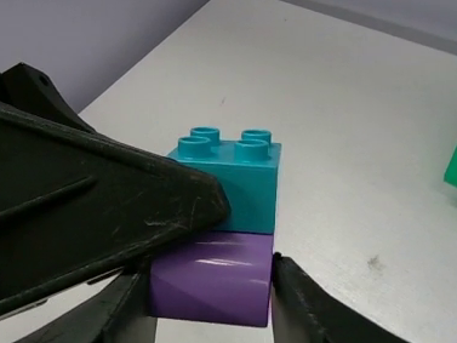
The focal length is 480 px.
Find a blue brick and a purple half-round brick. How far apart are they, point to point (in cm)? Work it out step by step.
Blue brick: pixel (245, 165), depth ~ 12.8 cm
Purple half-round brick: pixel (212, 279), depth ~ 12.4 cm
Gap in the image plane ~ 3.1 cm
Depth gap = 12.8 - 12.4 = 0.4 cm
Straight-line distance = sqrt(gap in the image plane**2 + depth gap**2) = sqrt(3.1**2 + 0.4**2) = 3.1 cm
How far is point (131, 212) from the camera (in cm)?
12.5
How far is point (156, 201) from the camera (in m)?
0.125
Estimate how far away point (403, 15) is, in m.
0.593
